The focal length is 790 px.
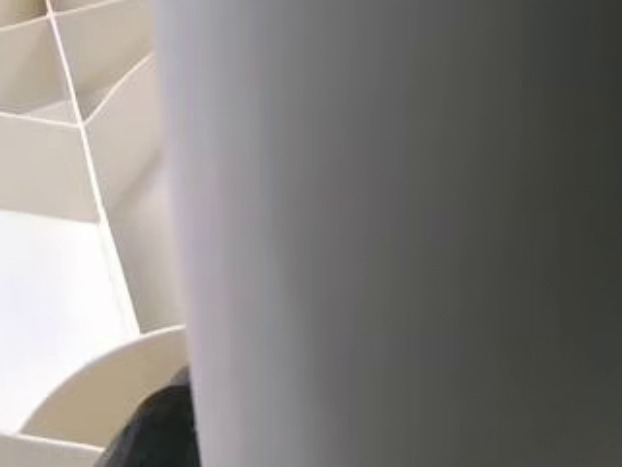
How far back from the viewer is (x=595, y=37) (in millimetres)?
40

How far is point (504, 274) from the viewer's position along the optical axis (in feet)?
0.15

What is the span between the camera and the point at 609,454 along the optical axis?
0.165ft

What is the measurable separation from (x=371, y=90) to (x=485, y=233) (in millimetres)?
10

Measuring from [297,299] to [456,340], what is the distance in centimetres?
1.1

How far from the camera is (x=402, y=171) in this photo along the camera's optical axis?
0.148 feet

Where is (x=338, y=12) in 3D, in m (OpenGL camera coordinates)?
(0.001, 0.012, -0.044)

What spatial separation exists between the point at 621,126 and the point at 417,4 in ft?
0.04

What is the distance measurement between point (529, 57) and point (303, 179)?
0.01 meters

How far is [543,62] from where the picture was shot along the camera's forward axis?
0.134 feet

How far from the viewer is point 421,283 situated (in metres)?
0.05

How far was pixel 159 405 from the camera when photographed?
0.07 metres

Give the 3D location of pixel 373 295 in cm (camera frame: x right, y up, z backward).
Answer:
(0.4, -0.4, -4.9)

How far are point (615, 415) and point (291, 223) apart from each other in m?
0.02

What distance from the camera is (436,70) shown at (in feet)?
0.14

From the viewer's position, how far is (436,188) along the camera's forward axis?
4.5cm

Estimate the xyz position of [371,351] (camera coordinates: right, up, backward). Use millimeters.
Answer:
(4, -8, -50)

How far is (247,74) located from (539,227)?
20 millimetres
